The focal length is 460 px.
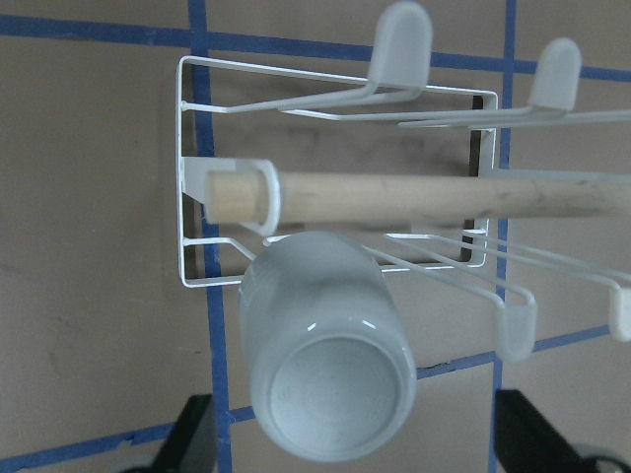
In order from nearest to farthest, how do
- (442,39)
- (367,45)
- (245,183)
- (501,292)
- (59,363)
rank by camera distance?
(245,183), (59,363), (367,45), (442,39), (501,292)

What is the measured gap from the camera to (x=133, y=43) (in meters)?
0.253

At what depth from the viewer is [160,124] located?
26.4 cm

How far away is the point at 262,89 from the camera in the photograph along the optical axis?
0.926ft

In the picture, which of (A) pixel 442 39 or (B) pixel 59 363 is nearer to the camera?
(B) pixel 59 363

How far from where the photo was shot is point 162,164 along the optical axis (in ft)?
0.878

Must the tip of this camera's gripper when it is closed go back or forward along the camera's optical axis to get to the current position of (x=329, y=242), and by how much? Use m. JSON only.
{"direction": "forward", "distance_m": 0.040}

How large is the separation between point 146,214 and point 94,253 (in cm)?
3.6

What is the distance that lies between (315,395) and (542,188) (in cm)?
10.1

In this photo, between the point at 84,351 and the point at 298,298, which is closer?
the point at 298,298

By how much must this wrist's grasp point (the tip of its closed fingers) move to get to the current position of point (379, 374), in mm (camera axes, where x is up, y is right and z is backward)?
(11, 9, 6)

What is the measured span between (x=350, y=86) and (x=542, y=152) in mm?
184

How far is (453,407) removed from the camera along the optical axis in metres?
0.384

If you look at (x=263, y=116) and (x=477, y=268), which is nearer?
(x=263, y=116)

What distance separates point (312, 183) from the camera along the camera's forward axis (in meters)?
0.120

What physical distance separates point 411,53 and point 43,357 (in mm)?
251

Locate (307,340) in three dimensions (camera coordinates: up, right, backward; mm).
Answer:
(-34, -3, -148)

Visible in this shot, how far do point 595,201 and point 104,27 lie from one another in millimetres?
250

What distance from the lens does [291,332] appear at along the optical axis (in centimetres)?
15.0

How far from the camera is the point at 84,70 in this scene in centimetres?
24.6

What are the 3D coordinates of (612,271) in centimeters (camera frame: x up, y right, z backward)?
(-3.3, 27.7, -42.9)

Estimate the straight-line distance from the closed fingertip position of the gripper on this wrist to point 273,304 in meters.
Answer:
0.044

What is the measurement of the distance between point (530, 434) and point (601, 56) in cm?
38.9

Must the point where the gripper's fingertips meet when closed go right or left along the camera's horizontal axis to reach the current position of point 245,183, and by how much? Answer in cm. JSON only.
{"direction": "left", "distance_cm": 2.9}

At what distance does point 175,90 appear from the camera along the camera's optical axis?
262mm

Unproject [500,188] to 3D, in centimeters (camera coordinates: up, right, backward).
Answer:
(1.5, 5.7, -14.4)

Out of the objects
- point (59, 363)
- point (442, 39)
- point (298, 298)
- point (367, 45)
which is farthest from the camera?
point (442, 39)
